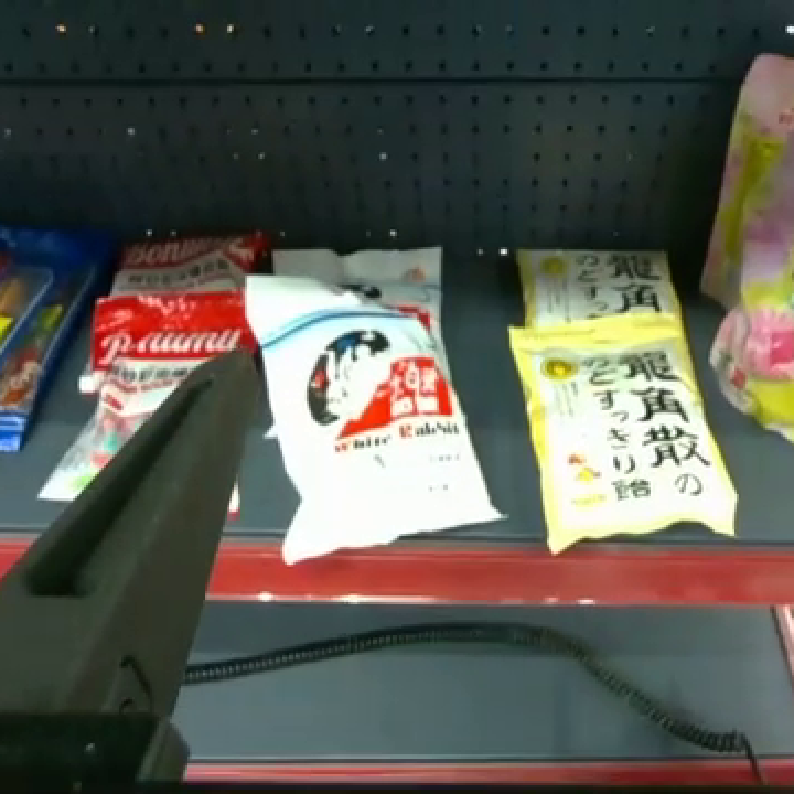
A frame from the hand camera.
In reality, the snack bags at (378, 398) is 11.5 cm wide.
